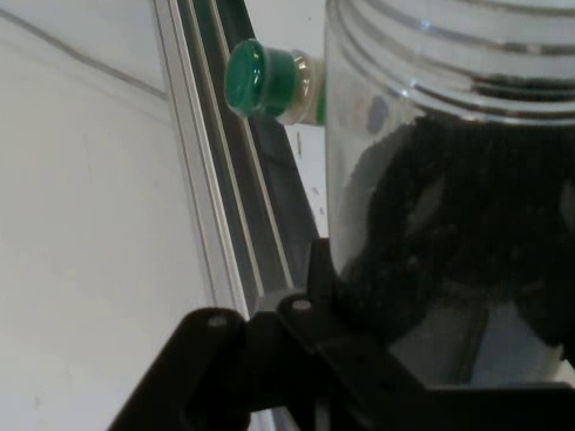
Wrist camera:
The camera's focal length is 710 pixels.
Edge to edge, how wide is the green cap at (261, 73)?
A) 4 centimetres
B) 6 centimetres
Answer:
A
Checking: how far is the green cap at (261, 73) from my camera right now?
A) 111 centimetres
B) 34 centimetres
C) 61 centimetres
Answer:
B
